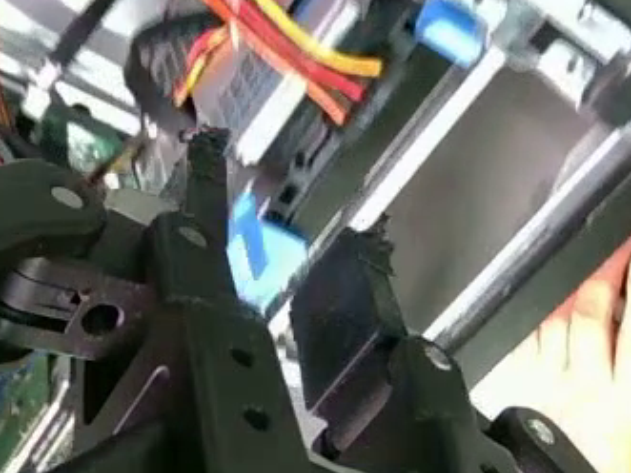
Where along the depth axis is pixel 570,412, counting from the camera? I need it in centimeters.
50.1 cm
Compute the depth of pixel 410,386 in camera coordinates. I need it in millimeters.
111 mm
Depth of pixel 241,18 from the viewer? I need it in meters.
0.189 m
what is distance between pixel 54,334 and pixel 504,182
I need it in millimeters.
195 mm
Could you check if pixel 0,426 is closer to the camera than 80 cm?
Yes
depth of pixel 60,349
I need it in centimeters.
10.3 cm
